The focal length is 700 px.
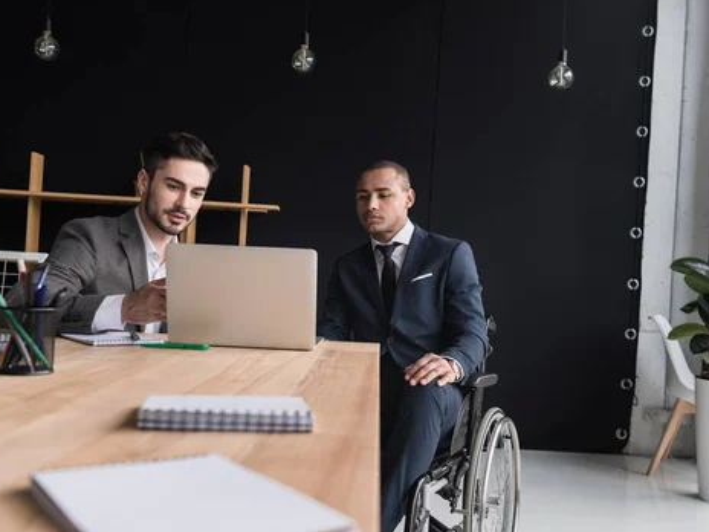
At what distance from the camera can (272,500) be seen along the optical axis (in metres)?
0.50

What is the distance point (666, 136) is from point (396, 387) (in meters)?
2.98

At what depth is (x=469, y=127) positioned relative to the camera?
14.3ft

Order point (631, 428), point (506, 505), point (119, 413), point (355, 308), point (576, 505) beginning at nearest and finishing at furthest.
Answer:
point (119, 413)
point (506, 505)
point (355, 308)
point (576, 505)
point (631, 428)

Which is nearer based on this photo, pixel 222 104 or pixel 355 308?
pixel 355 308

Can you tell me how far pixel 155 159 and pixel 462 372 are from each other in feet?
4.11

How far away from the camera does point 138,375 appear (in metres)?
1.16

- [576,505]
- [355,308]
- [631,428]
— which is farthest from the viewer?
[631,428]

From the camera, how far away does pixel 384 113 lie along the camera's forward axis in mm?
4364

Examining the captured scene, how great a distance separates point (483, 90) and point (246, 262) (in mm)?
3137

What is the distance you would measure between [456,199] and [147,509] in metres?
3.99

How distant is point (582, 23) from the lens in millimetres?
4345

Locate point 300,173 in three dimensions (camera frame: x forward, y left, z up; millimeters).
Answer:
(4359, 332, 569)

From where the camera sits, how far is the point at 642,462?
410 cm

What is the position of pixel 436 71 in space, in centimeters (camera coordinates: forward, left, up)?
(437, -51, 121)

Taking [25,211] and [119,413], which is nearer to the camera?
[119,413]

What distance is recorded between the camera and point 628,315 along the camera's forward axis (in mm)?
4282

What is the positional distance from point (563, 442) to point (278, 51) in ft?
9.79

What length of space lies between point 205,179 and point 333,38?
2251mm

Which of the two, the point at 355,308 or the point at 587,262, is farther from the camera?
the point at 587,262

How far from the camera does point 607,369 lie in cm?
427

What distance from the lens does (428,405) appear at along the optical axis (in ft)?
6.46

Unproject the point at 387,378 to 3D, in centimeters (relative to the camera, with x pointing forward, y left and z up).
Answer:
(235, -11, -38)
